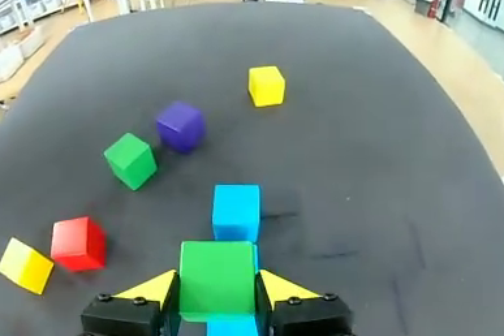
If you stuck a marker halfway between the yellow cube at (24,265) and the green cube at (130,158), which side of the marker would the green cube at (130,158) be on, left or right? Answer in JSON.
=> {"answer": "right"}
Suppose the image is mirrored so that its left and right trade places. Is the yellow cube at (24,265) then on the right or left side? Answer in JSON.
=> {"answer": "right"}
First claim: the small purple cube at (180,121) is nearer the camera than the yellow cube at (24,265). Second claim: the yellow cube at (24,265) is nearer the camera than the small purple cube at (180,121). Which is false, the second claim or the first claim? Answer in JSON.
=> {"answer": "the first claim"}
